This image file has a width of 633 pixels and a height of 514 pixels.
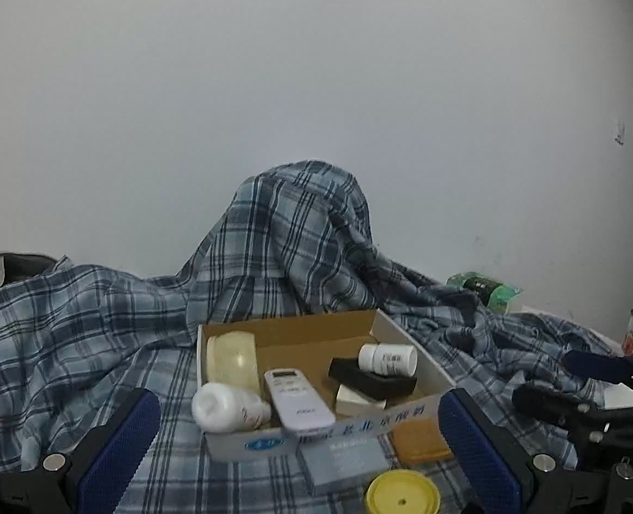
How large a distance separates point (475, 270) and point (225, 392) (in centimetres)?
64.4

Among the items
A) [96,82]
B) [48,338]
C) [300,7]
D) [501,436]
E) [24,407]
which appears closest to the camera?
[501,436]

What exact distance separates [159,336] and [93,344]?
0.088 meters

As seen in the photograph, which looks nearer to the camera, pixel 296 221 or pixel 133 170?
pixel 296 221

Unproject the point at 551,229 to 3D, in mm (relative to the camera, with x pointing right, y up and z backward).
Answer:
(637, 91, -747)

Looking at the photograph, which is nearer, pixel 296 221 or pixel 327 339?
pixel 296 221

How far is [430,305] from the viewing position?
472mm

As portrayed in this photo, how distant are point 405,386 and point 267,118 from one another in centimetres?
43.1

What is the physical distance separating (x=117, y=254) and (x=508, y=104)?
0.839 m

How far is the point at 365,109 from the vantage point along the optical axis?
538 millimetres

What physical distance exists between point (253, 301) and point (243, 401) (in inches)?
7.23

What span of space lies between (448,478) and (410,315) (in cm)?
26.0

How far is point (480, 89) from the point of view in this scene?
1.905ft

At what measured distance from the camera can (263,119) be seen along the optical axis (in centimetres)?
49.9

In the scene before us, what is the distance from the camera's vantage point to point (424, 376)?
1.130 feet

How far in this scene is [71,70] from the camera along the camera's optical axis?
14.79 inches

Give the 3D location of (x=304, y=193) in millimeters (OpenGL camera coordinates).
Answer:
(-14, 78, -405)

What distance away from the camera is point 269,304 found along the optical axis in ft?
1.357

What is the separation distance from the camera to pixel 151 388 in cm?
29.3

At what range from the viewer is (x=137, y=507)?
0.173m

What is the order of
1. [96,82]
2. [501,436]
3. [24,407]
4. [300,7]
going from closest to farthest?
1. [501,436]
2. [24,407]
3. [96,82]
4. [300,7]

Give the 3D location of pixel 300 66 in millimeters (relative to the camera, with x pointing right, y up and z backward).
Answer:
(-22, 315, -488)

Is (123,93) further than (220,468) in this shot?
Yes
